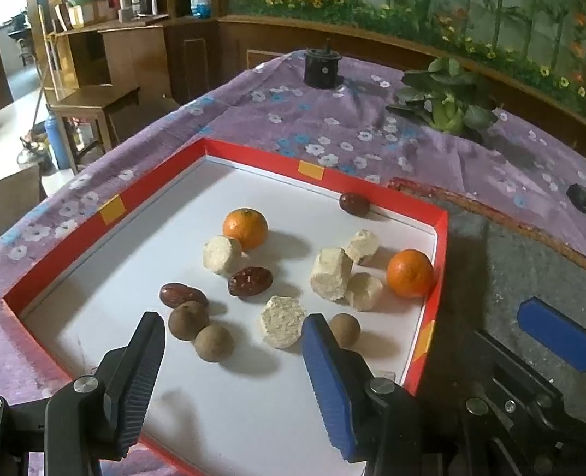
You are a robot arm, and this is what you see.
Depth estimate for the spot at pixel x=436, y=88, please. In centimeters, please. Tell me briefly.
I'd say 44.1 cm.
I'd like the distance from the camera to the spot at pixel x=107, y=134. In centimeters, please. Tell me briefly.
117.4 cm from the camera.
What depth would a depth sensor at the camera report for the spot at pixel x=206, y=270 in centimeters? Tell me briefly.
24.2 cm from the camera.
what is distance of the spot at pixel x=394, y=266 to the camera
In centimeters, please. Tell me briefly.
Maybe 22.6 cm.
